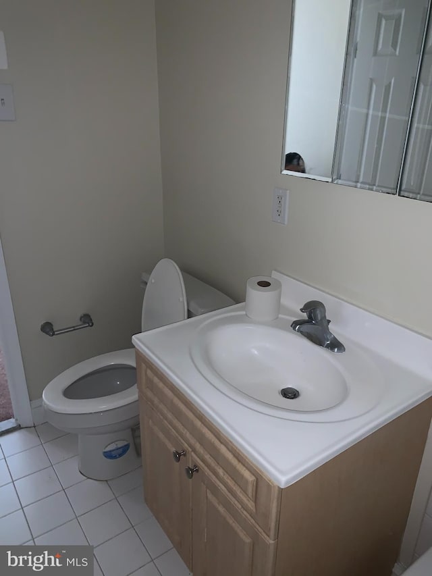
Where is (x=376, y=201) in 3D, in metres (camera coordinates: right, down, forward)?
(0.43, -0.23, 1.25)

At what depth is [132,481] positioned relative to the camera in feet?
6.31

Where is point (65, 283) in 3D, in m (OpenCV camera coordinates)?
(-0.68, -0.02, 2.10)

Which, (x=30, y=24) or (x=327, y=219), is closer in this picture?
(x=327, y=219)

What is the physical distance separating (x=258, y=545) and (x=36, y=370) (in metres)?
1.47

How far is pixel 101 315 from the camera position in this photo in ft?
7.43

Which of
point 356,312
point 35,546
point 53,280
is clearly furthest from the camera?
point 53,280

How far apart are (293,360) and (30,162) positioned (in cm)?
129

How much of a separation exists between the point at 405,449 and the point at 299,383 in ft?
1.05

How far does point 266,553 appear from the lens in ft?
3.37

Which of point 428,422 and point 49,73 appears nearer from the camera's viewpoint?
point 428,422

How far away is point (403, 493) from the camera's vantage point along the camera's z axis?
4.34 ft

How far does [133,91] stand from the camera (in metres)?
2.00

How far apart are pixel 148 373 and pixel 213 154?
0.89 m

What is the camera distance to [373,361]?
1.27 m

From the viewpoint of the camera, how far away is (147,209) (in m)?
2.21

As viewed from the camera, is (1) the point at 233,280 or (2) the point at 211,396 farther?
(1) the point at 233,280

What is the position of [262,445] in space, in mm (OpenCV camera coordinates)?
(98, 329, 978)

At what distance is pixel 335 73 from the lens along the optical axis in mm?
1282

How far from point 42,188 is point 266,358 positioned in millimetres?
1173

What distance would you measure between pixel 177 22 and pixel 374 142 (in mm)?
1041

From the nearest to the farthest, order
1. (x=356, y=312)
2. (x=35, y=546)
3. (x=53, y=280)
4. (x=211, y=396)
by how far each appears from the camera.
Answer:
(x=211, y=396)
(x=356, y=312)
(x=35, y=546)
(x=53, y=280)

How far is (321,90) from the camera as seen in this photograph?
1.33 metres
